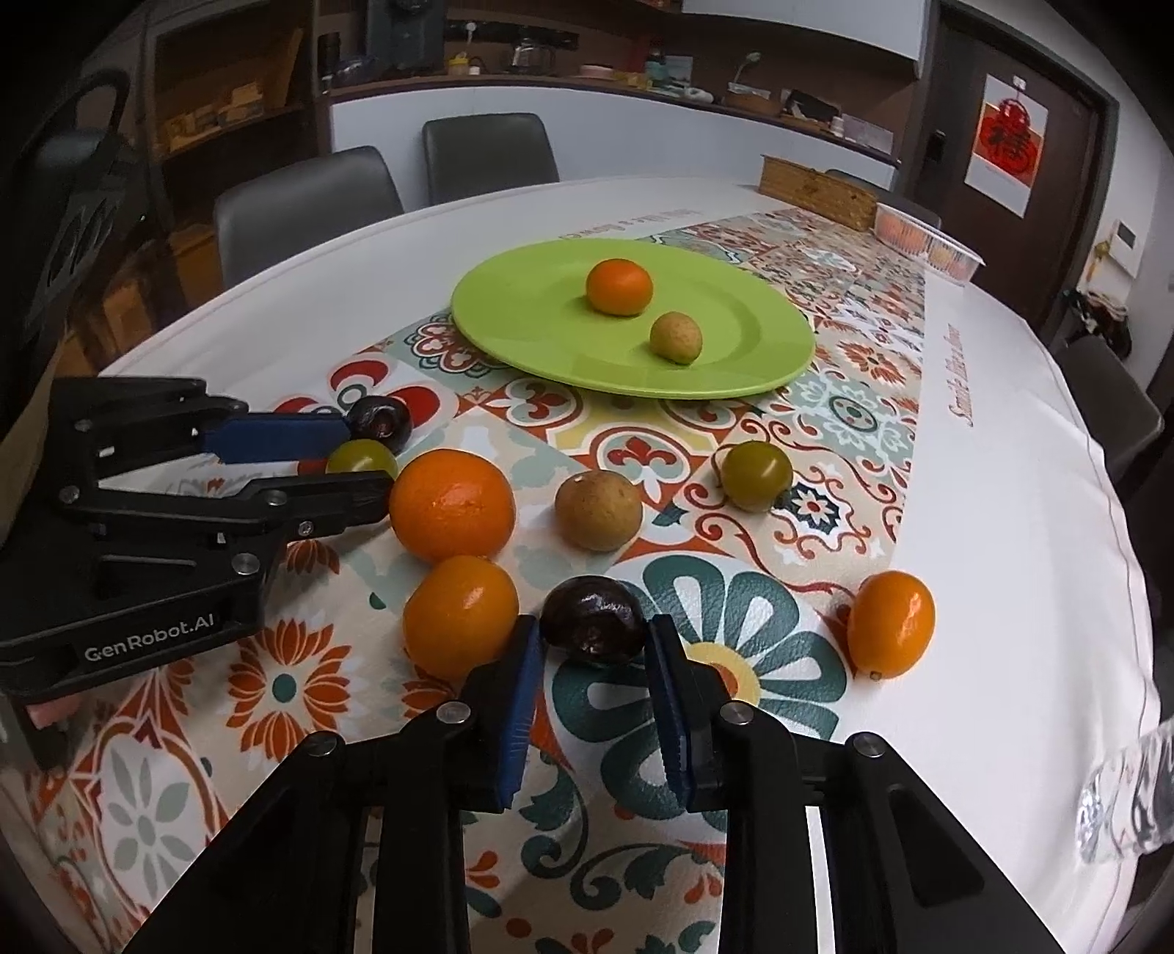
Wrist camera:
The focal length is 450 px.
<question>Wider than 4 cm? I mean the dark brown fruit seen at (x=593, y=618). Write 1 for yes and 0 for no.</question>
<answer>0</answer>
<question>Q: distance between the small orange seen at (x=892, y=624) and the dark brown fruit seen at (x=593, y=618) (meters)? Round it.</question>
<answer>0.09 m</answer>
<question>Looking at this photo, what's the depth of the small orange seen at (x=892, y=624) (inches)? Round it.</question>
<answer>5 in</answer>
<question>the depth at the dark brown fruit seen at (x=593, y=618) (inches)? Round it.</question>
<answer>4 in</answer>
